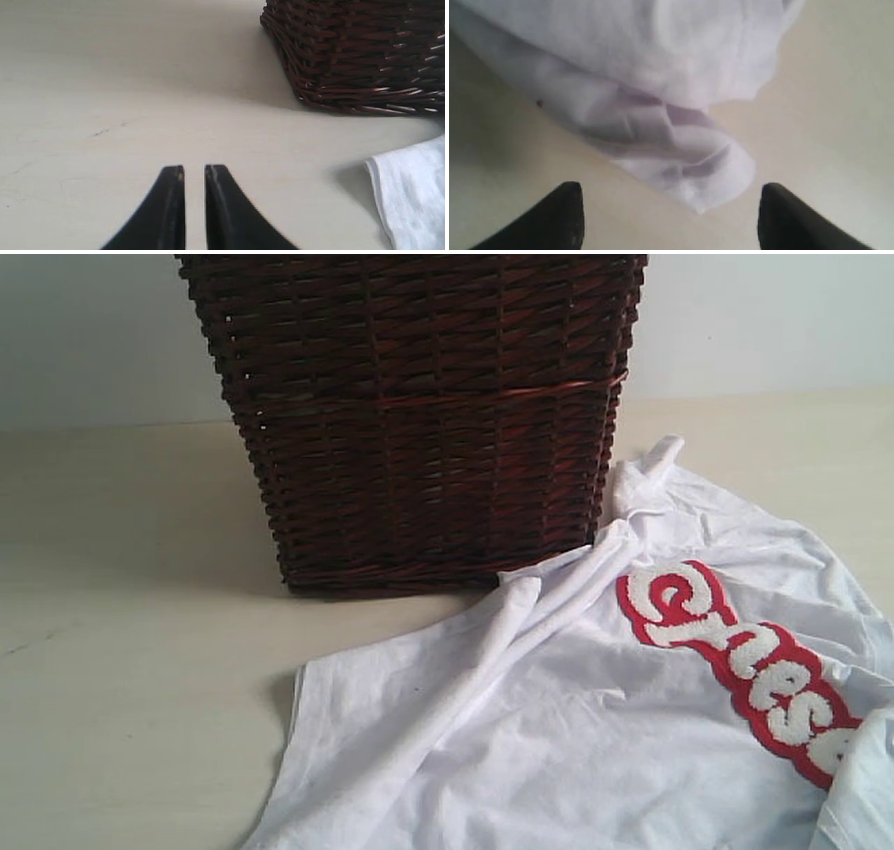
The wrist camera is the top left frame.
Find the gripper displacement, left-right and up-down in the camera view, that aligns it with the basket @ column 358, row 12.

Right 0.148 metres, then up 0.013 metres

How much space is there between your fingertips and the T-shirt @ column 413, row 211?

0.263 metres

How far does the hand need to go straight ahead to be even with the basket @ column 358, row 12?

0.250 metres

